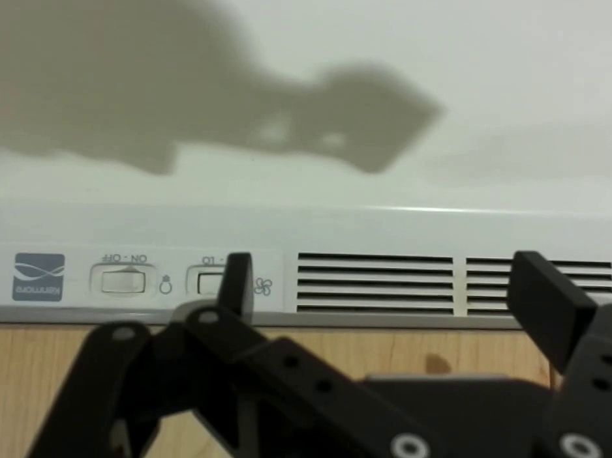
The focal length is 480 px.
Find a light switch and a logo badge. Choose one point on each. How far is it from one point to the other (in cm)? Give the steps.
Light switch: pixel (122, 281), depth: about 23.3 cm
Logo badge: pixel (37, 277), depth: about 23.0 cm
Difference across the image: about 4.0 cm
Depth difference = 23.3 - 23.0 = 0.3 cm
Straight-line distance = sqrt(difference across the image^2 + depth difference^2) = sqrt(4.0^2 + 0.3^2) = 4.0 cm
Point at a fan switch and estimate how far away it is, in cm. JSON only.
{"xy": [209, 283], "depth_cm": 23.8}
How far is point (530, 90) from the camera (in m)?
0.242
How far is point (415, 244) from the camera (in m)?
0.249
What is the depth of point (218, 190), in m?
0.239
